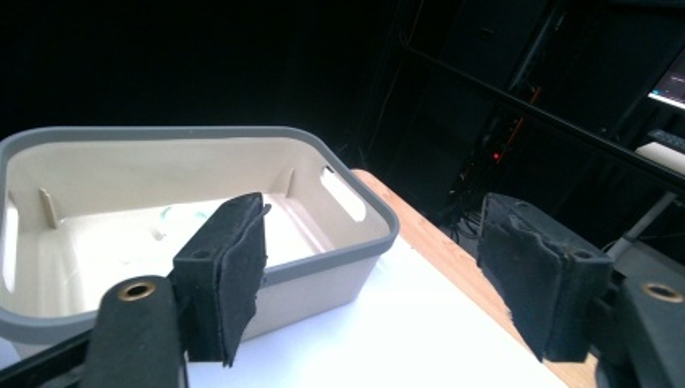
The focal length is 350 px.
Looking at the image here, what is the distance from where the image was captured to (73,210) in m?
0.32

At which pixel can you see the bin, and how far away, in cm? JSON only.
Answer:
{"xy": [201, 134], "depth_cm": 34.6}

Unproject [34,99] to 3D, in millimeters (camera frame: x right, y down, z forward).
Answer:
(-736, -226, 836)

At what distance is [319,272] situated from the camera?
25.0 cm

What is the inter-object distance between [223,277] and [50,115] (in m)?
1.09

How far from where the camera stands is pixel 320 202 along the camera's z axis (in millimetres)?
400

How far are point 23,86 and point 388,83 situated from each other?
1127 mm

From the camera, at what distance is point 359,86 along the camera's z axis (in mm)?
1432

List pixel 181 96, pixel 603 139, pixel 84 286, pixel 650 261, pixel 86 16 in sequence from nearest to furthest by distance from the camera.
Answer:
1. pixel 84 286
2. pixel 86 16
3. pixel 603 139
4. pixel 181 96
5. pixel 650 261

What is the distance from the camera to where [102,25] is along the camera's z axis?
832 millimetres

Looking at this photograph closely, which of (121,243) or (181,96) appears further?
(181,96)

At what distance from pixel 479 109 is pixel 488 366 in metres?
1.26

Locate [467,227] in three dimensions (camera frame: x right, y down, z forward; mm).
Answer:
(662, 176, 1847)

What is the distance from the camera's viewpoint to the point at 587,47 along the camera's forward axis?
1.51 m

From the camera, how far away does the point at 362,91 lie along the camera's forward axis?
142.7 centimetres

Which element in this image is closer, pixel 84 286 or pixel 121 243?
pixel 84 286

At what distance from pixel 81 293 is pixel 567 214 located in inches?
67.10

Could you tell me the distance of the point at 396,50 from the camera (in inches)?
52.58
